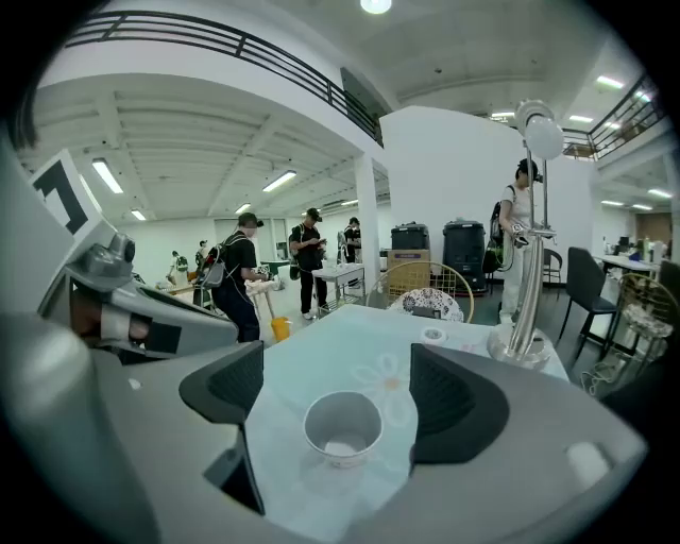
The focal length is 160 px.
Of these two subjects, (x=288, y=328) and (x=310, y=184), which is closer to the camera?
(x=288, y=328)

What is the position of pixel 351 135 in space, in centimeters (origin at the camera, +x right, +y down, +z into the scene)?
(19.0, -194.4, 196.9)

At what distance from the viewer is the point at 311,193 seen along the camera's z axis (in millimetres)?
4649

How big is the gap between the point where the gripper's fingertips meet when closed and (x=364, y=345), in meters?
0.28

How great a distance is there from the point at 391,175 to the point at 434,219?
1181 millimetres

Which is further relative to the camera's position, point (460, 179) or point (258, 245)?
point (258, 245)

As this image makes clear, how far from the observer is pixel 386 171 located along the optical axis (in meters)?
3.01

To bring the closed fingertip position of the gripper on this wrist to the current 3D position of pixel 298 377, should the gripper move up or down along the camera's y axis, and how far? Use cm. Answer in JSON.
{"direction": "down", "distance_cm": 15.5}

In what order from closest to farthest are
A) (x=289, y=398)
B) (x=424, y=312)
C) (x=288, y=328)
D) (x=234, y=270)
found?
(x=289, y=398) → (x=424, y=312) → (x=234, y=270) → (x=288, y=328)

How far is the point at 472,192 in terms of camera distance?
1.96m

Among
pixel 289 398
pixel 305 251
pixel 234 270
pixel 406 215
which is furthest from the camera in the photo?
pixel 406 215

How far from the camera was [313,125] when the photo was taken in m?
1.54

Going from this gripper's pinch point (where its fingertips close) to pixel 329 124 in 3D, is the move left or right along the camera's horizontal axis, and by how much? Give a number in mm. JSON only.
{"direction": "left", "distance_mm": 98}

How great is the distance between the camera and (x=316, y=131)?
165.7 cm

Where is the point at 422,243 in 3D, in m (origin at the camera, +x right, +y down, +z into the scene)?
(1.190, -0.340, 2.114)

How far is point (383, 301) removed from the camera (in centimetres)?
209.9

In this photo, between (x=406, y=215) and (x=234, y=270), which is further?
(x=406, y=215)

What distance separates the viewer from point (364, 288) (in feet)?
7.86

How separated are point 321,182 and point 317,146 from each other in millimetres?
1563

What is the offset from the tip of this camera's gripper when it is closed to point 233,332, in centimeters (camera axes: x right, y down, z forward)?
(-7.4, -0.3, 0.0)

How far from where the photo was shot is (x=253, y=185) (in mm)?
3468

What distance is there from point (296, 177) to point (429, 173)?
9.510ft

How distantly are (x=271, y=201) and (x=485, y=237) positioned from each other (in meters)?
5.42

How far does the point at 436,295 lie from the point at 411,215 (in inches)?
91.27

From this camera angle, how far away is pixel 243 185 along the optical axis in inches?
130.89

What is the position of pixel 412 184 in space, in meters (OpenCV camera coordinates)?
(1.338, -1.501, 2.553)

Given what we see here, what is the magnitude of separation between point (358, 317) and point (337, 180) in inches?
158.04
